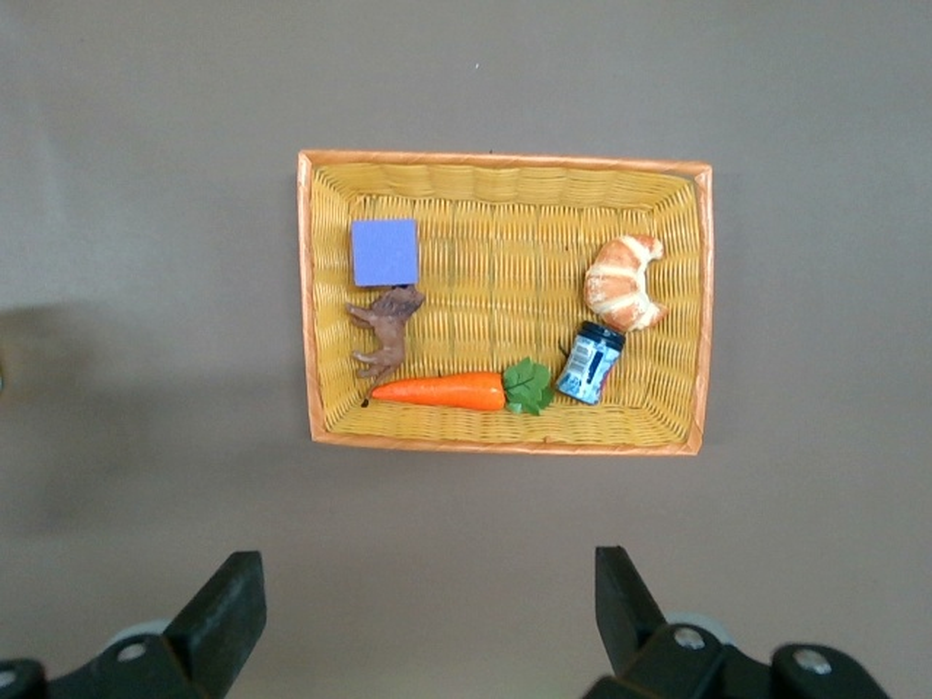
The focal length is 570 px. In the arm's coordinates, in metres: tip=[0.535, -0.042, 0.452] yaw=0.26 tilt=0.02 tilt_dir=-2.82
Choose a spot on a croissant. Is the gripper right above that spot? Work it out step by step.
Croissant: pixel (616, 277)
Where the gripper would land: (465, 358)
Offset right in the picture ≈ 0.151 m
Offset up in the picture ≈ 0.084 m
Picture right, in the arm's axes = (cos(yaw), sin(yaw)) = (cos(0.26), sin(0.26)) = (0.966, 0.257)
Picture up, in the arm's axes = (-sin(yaw), cos(yaw)) = (-0.257, 0.966)
Move = offset right × picture right + offset up × picture up = 0.151 × (0.966, 0.257) + 0.084 × (-0.257, 0.966) = (0.124, 0.120) m
New position = tip + move = (0.535, -0.042) + (0.124, 0.120) = (0.659, 0.078) m
Length of the move = √(0.124² + 0.120²) = 0.173 m
Lined up (within 0.02 m)? 0.173 ≥ 0.02, so no
